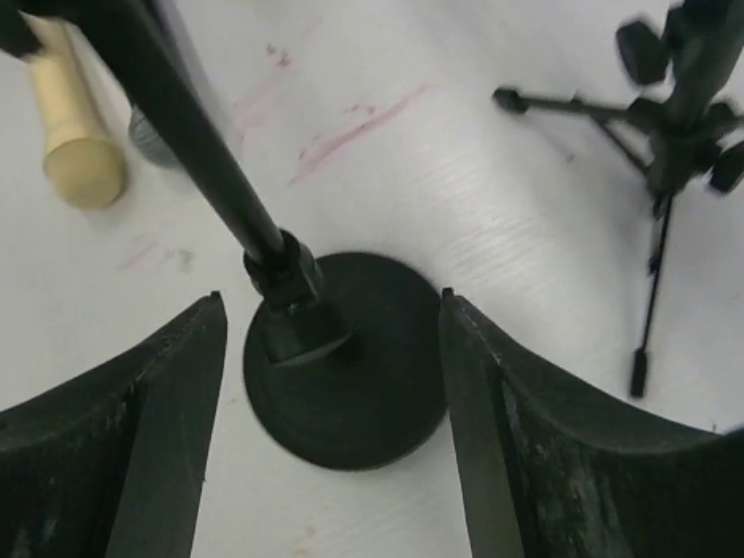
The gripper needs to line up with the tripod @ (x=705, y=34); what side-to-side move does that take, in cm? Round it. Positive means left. -11
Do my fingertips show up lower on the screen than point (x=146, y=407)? no
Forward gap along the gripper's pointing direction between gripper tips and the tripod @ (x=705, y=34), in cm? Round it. 8
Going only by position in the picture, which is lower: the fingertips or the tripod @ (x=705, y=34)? the fingertips
